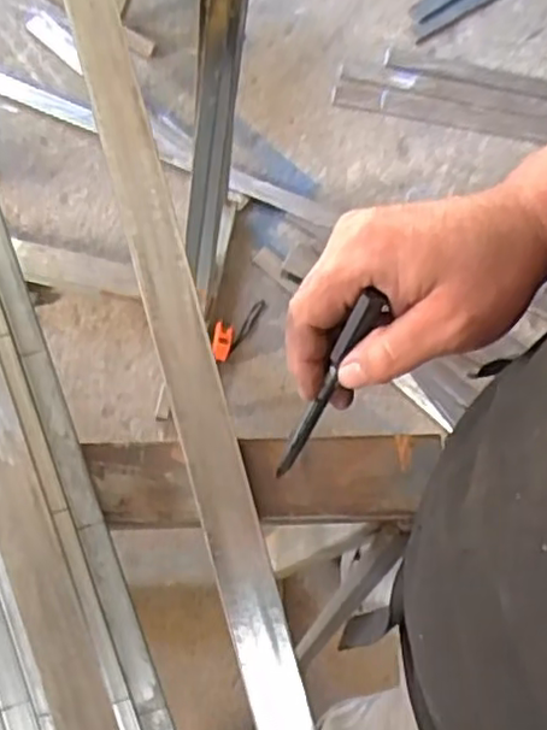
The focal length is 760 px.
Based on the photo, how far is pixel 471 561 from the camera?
0.34 m

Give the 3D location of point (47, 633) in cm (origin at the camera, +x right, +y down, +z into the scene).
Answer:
(-14.1, 16.7, 44.8)

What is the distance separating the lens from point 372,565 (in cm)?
62.9

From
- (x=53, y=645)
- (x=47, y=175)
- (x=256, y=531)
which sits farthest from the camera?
(x=47, y=175)

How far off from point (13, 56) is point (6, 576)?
1.33 meters

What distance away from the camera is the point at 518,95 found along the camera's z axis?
5.515 feet

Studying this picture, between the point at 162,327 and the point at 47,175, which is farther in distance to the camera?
the point at 47,175

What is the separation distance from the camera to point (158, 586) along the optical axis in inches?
48.49

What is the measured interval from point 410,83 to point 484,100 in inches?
5.94

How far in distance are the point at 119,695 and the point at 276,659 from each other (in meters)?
0.11

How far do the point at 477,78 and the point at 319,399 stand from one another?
1.43 metres

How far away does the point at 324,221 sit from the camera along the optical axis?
1556mm

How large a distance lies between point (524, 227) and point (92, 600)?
0.32 m

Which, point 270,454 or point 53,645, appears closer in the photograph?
point 53,645

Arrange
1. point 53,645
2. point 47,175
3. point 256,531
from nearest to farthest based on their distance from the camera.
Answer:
point 53,645 < point 256,531 < point 47,175

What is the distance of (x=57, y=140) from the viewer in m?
1.52

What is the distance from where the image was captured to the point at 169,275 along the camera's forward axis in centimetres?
56.1

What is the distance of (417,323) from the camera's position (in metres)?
0.39

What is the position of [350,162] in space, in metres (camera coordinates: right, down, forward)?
(0.141, -0.379, 1.596)

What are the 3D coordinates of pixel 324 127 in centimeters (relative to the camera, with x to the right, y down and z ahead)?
(9.3, -45.4, 163.3)

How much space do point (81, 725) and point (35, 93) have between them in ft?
4.42

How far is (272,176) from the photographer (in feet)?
5.12
